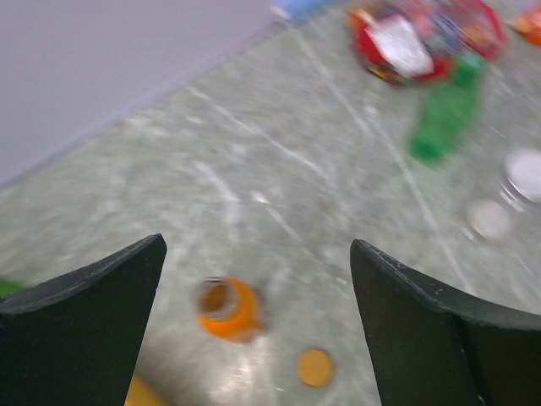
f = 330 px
Question: The spot at column 345, row 81 is less than 100 cm from camera, true? Reply YES or NO.
Answer: YES

Question: Give the depth of the spot at column 19, row 314 relative to the camera.
Answer: 6.5 cm

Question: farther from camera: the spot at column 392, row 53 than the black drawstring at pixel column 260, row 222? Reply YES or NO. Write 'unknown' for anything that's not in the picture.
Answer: unknown

